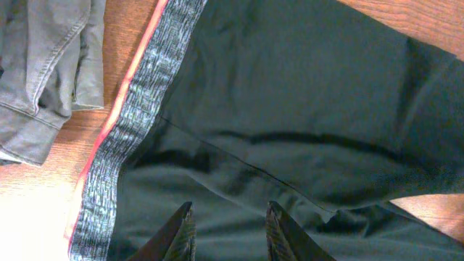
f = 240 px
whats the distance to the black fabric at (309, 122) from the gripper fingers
0.211 metres
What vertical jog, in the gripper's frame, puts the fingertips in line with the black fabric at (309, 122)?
down: 0.041 metres
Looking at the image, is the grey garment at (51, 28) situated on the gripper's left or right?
left
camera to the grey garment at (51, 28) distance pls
0.190 metres
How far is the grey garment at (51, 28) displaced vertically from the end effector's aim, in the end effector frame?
up: 0.064 metres
